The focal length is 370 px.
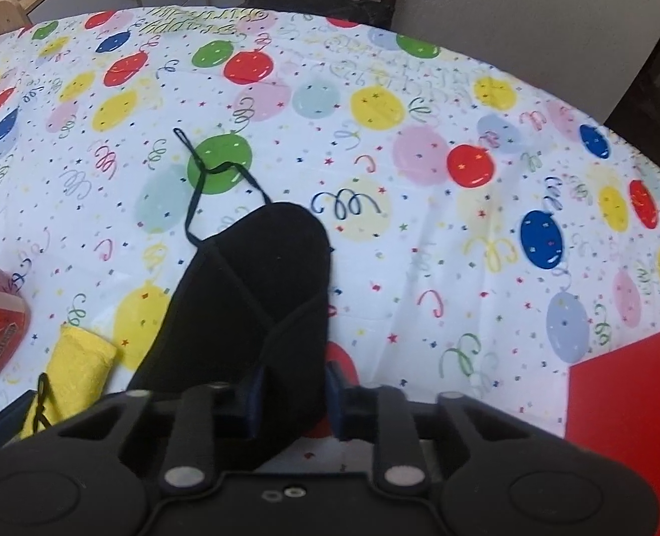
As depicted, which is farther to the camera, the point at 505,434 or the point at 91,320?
the point at 91,320

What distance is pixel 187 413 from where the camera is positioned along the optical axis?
0.251 feet

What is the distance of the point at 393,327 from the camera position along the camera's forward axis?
0.641 ft

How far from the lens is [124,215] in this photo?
21.5 cm

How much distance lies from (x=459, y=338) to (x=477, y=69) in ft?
0.81

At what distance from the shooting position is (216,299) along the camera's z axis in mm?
186

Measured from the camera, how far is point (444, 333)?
0.20m

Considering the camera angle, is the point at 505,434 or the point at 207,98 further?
the point at 207,98

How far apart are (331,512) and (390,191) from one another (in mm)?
203

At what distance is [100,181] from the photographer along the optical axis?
0.740 feet

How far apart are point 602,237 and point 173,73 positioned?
0.37m

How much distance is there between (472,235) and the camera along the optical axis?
0.721ft

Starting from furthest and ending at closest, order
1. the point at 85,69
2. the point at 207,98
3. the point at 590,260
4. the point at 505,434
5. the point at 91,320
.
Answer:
the point at 85,69, the point at 207,98, the point at 590,260, the point at 91,320, the point at 505,434

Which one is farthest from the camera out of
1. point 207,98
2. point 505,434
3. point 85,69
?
point 85,69

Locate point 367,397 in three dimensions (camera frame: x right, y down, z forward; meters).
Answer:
(0.011, 0.035, 0.098)

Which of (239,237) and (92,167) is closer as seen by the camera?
(239,237)

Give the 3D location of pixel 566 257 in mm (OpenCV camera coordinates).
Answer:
(163, -9, 220)

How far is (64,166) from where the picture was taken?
0.23 metres

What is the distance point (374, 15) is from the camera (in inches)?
28.03

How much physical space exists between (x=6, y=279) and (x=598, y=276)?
1.337 feet

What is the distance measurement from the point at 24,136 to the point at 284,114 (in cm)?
25.0

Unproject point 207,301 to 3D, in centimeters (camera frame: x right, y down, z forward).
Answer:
(-6.3, 1.7, 18.6)

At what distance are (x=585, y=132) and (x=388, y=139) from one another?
0.673ft
